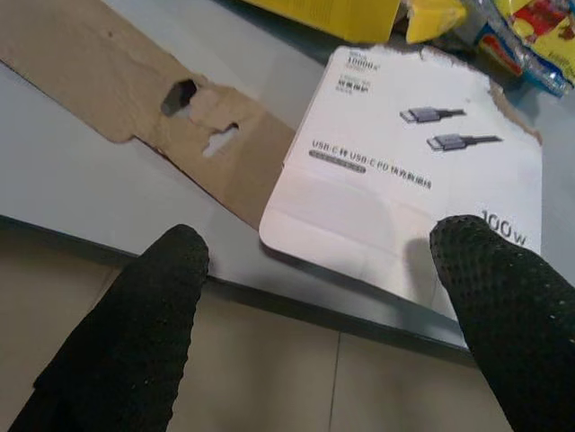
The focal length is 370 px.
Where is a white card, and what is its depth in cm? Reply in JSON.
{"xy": [404, 180], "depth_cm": 13.5}
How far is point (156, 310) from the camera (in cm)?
6.8
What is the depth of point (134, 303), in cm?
6.6
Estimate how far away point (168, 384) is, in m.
0.07
